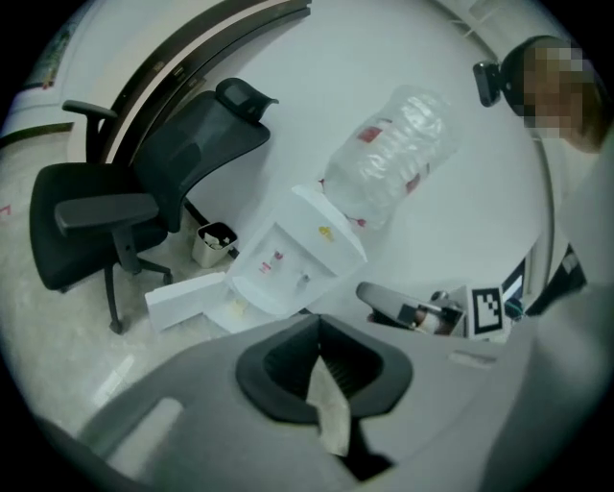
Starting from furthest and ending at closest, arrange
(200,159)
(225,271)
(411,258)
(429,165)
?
(225,271) → (411,258) → (200,159) → (429,165)

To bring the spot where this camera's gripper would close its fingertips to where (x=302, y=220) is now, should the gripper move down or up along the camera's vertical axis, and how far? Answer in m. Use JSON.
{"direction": "up", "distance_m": 0.111}

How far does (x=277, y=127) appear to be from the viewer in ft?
2.15

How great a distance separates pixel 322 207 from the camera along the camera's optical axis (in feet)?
1.21

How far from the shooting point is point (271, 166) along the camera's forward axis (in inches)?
29.30

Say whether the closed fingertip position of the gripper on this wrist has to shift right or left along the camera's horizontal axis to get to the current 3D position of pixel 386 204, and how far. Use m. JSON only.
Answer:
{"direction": "right", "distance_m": 0.209}

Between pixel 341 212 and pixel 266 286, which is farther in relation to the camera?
pixel 266 286

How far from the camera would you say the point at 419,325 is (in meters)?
0.13

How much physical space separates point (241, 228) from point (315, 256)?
73.1cm

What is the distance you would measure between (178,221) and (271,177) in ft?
1.72

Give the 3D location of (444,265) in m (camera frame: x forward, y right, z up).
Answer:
(0.782, 0.929, -0.151)

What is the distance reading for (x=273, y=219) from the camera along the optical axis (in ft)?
1.20

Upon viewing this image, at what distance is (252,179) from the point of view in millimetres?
787

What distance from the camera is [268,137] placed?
48.8cm

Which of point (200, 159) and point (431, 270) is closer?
point (200, 159)

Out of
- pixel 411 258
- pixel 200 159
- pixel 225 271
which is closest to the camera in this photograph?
pixel 200 159

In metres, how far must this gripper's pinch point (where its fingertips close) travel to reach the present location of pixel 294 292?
0.40

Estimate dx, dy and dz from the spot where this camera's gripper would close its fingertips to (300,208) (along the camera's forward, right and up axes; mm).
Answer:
(235, -31, 140)

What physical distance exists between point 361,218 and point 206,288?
0.57 m

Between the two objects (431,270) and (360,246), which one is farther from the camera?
(431,270)

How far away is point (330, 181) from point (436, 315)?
401 mm

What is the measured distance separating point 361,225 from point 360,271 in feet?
1.80

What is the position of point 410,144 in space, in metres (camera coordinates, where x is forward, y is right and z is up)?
(0.290, 0.261, 0.259)

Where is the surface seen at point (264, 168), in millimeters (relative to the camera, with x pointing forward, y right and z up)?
(755, -262, 430)

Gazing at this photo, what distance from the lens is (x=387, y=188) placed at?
0.35 m

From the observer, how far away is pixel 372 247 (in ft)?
2.70

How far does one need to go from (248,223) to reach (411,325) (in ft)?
3.12
